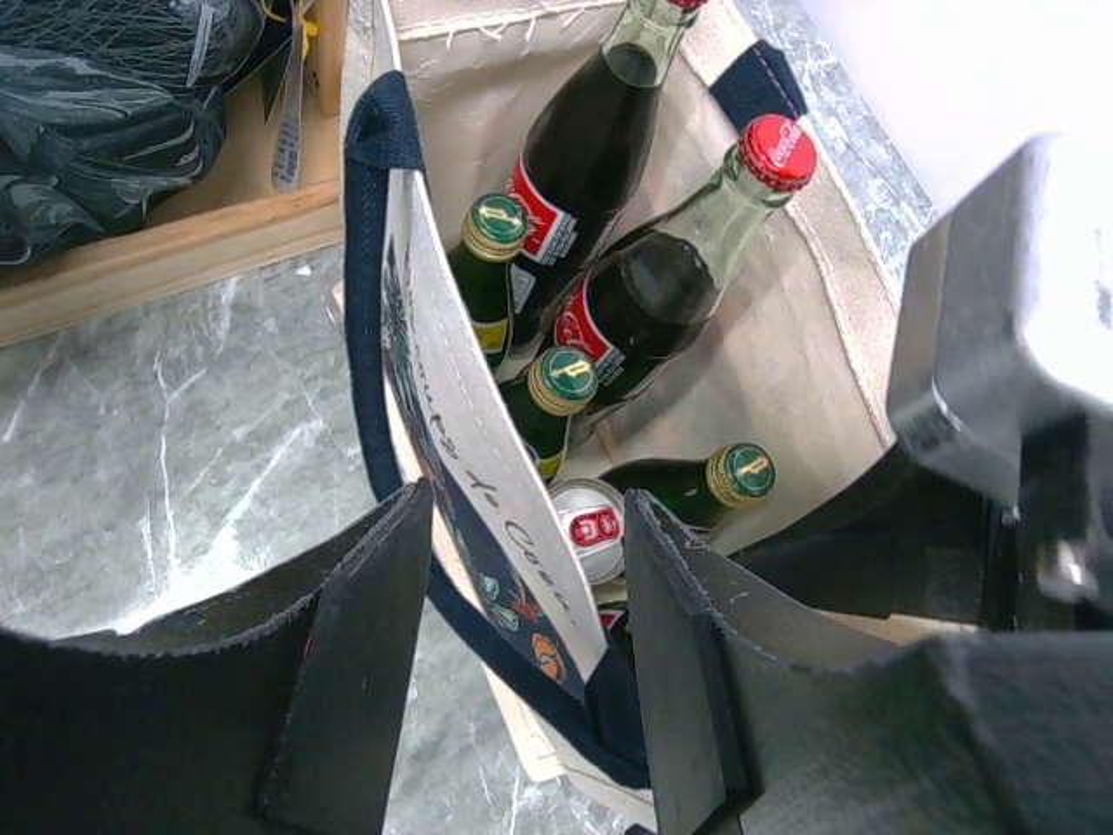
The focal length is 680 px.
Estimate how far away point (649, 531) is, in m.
0.114
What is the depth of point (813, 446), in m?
0.314
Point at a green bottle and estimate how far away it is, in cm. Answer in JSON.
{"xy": [559, 383], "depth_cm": 28.2}
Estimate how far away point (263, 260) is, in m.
0.448
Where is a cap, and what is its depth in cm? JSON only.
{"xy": [778, 155], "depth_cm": 22.3}
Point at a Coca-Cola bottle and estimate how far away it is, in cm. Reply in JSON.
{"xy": [581, 164], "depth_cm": 31.1}
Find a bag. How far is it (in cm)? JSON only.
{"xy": [790, 366], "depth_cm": 32.1}
